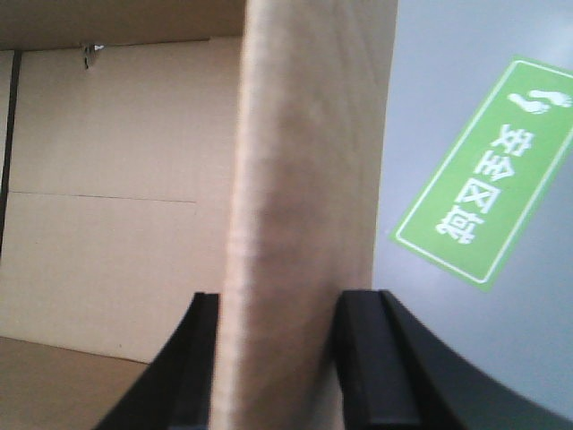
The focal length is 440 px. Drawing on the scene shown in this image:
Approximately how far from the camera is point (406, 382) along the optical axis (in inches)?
3.15

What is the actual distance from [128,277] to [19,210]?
5.16 inches

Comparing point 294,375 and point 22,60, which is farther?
point 22,60

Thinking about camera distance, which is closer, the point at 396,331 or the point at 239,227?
the point at 239,227

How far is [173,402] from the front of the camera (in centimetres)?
7.2

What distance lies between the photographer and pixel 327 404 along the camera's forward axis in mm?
115

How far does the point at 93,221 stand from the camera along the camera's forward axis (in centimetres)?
37.7

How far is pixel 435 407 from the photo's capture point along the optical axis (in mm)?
67

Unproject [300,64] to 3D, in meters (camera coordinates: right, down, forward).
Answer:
(0.003, -0.025, 0.081)

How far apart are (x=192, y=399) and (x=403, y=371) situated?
0.038m

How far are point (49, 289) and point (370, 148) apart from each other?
1.093 ft

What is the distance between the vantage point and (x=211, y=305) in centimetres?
10.3

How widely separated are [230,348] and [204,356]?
0.058 feet

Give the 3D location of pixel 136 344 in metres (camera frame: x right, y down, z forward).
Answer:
(-0.118, 0.114, 0.353)

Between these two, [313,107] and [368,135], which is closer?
[313,107]

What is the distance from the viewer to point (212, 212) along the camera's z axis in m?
0.349

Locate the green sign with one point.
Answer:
(483, 179)

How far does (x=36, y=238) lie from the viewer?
0.393 m
